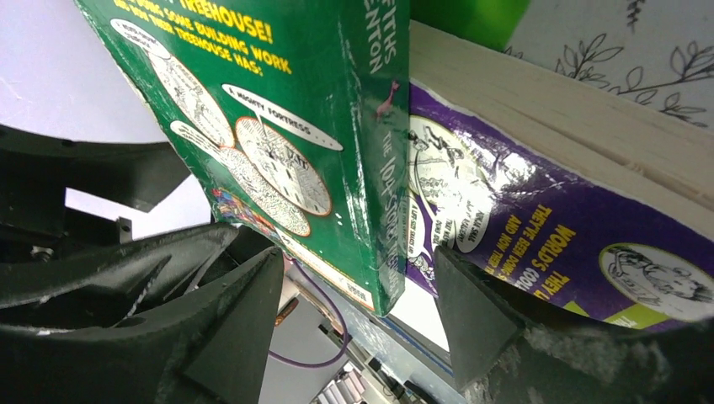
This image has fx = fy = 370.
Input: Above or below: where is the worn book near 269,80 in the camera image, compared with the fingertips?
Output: Above.
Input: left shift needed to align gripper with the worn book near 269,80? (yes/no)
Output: Yes.
